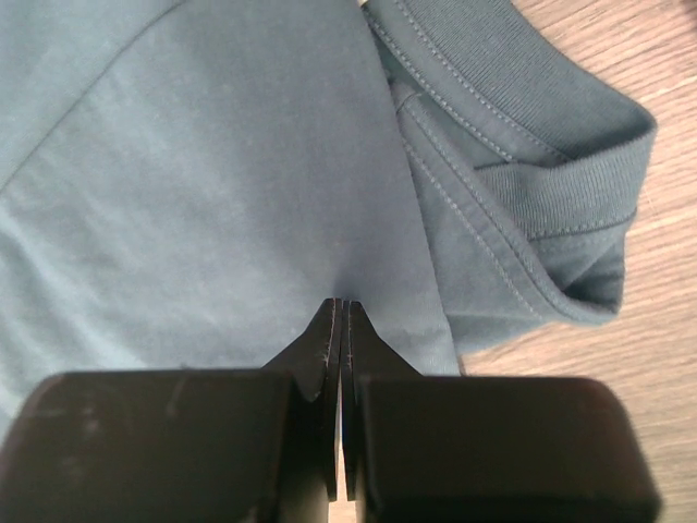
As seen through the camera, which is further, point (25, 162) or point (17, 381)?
point (17, 381)

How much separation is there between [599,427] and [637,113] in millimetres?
116

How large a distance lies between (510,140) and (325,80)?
5.9 cm

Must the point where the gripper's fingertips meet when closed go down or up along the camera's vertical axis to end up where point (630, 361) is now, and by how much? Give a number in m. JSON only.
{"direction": "down", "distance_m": 0.019}

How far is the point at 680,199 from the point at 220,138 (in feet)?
0.483

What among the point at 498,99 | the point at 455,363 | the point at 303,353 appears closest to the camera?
the point at 303,353

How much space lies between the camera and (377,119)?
0.127 m

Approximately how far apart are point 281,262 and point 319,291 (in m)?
0.017

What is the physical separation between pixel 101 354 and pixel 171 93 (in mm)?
122

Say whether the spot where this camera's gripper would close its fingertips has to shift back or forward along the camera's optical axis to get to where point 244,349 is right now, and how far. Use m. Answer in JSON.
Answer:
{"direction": "forward", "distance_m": 0.027}

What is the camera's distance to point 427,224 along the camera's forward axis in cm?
13.6

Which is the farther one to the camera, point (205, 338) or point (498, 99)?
point (205, 338)

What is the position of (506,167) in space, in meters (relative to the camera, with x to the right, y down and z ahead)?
(0.048, -0.029, 0.131)

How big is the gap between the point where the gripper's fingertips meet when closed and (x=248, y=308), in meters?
0.041

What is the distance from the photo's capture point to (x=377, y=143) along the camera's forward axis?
0.130m

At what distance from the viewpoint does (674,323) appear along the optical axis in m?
0.148

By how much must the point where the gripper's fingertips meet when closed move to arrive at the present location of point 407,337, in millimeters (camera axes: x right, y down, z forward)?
(23, 9, 2)

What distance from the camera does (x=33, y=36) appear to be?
0.452 feet

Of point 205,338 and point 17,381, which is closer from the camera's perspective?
point 205,338

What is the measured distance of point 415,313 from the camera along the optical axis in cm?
14.7

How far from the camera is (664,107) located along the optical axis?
0.398 feet

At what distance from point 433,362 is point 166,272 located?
0.355ft

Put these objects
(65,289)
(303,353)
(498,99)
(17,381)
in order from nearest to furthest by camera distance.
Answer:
(303,353) → (498,99) → (65,289) → (17,381)

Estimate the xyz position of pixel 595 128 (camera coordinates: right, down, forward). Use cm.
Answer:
(7.1, -3.8, 12.2)

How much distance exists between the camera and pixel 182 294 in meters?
0.170

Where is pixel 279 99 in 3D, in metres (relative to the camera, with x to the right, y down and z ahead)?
(-0.022, -0.050, 0.132)

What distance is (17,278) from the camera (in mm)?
176
